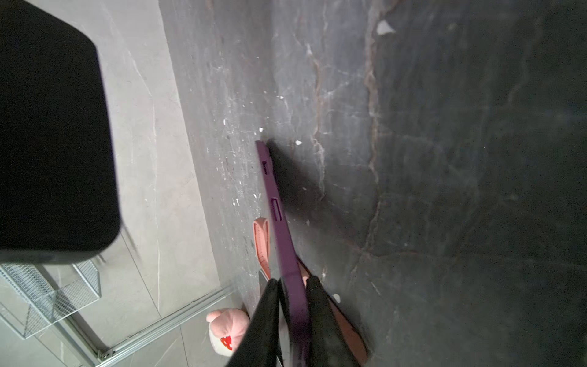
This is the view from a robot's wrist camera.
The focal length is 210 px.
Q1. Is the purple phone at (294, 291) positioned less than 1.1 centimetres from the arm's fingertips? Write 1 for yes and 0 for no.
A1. 0

